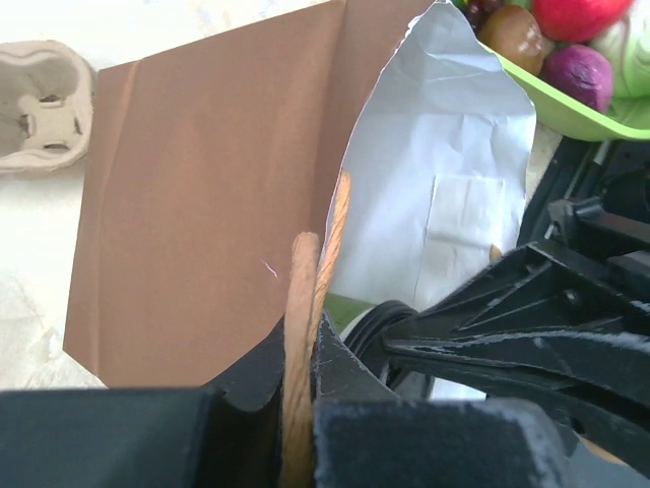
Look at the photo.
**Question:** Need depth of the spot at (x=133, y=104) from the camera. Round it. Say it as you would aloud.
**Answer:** Twenty-five centimetres.

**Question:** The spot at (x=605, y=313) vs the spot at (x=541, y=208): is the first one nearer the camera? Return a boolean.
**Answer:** True

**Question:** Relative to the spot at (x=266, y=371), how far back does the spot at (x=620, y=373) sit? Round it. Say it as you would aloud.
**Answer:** Three centimetres.

